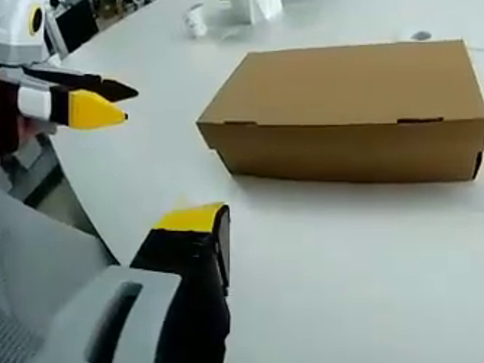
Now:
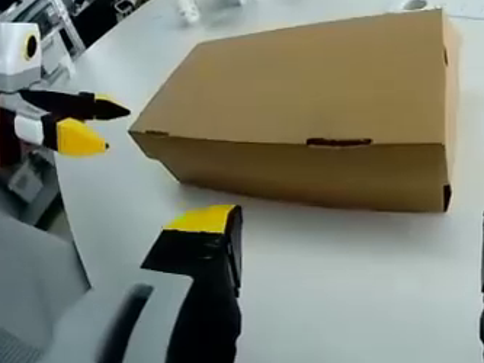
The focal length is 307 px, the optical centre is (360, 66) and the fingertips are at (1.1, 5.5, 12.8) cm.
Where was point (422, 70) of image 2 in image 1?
[454, 80]
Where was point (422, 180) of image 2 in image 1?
[459, 150]
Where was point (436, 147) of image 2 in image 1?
[481, 121]
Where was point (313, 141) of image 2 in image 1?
[401, 120]
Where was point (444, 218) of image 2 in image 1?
[470, 183]
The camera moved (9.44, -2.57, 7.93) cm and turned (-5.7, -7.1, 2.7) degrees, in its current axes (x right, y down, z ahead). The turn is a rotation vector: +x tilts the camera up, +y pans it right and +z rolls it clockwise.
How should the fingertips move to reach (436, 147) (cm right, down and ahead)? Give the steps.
Same point in image 1: (481, 121)
Lens distortion: too large to triangulate
Depth by eye ≈ 15.5 cm
Right of the camera ≈ 4.0 cm
Down from the camera ≈ 4.3 cm
From the fingertips = (right, down, depth) − fingertips = (4.0, 4.3, 15.5) − (1.1, 5.5, 12.8) = (2.9, -1.2, 2.7) cm
If I closed now, would that point be between the fingertips? no
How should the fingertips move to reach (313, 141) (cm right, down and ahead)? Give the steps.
Same point in image 1: (401, 120)
Lens distortion: small
With the camera's turn undone = (401, 120) rotated by (5.7, 7.1, -2.7) degrees = (442, 87)
Disparity in x = 442 − 313 = 129 px
Pixels from centre = 442 − 360 = 82 px
Depth = (focal length × move right − pixels from centre × move ahead) / disparity = (307 × 9.44 − 82 × 7.93) / 129 = (2898.08 − 650.26) / 129 = 2247.82 / 129 = 17.4 cm
Right of the camera ≈ -2.8 cm
Down from the camera ≈ 4.4 cm
From the fingertips = (right, down, depth) − fingertips = (-2.8, 4.4, 17.4) − (1.1, 5.5, 12.8) = (-3.9, -1.1, 4.6) cm
If I closed now, would that point be between the fingertips? no
